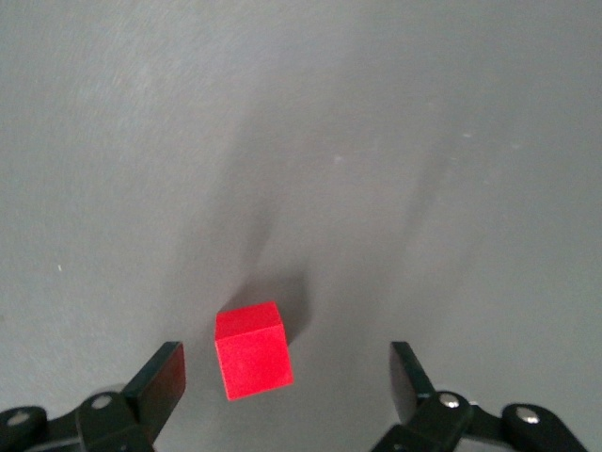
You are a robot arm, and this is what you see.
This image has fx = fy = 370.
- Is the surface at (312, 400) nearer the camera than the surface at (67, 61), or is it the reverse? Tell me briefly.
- It's the surface at (67, 61).
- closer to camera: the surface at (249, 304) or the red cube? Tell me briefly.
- The red cube, I think.
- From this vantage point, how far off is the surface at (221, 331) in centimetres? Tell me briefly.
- 17.9 cm, roughly.
